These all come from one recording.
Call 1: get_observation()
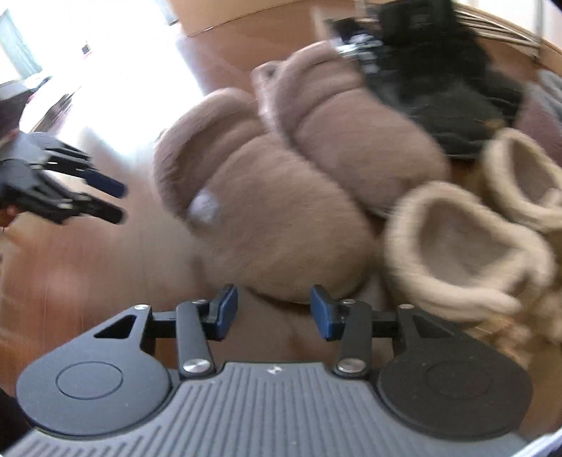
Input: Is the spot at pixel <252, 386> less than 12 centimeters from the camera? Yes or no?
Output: yes
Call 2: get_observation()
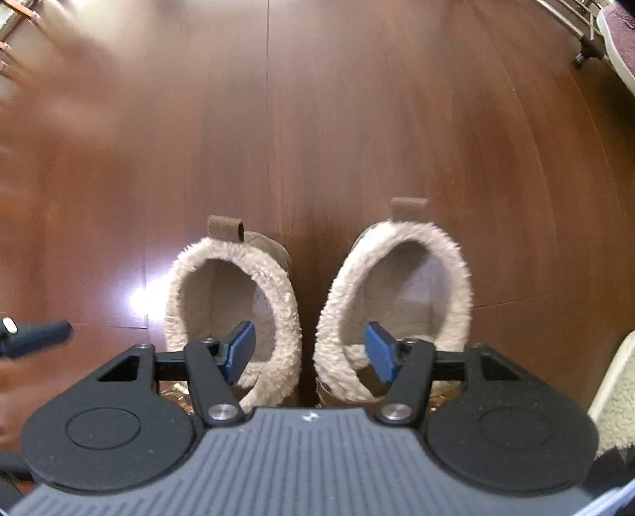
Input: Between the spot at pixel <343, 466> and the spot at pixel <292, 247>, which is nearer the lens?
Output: the spot at pixel <343, 466>
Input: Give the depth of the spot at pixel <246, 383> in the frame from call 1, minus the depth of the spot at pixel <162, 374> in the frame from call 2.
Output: -2.3 centimeters
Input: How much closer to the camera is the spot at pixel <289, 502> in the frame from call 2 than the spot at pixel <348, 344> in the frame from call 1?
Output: 3.3 centimeters
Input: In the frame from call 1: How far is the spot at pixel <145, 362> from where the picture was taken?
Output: 5.7 centimeters
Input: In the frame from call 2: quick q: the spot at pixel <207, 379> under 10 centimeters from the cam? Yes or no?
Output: yes
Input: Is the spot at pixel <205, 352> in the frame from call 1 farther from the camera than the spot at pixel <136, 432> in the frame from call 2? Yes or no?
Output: yes
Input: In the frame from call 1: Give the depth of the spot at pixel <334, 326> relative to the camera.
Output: 9.4 centimeters
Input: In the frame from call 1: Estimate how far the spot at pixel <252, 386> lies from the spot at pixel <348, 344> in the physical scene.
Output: 3.1 centimeters
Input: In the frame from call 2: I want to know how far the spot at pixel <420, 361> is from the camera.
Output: 7.9 centimeters
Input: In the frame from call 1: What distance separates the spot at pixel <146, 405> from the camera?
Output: 4.3 centimeters
